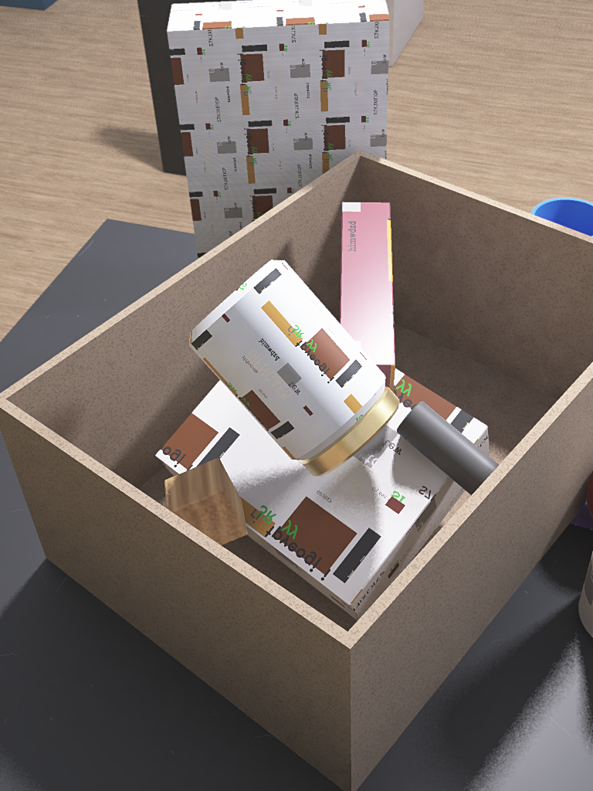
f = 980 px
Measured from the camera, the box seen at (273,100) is 32.6 inches away.
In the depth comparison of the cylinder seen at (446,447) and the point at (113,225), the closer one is the cylinder seen at (446,447).
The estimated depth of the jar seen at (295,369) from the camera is 23.9 inches.
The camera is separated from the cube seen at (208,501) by 25.5 inches.
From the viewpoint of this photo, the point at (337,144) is 33.7 inches away.
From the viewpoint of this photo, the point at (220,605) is 22.9 inches away.
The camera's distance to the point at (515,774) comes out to 24.5 inches.
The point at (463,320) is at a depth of 34.8 inches.
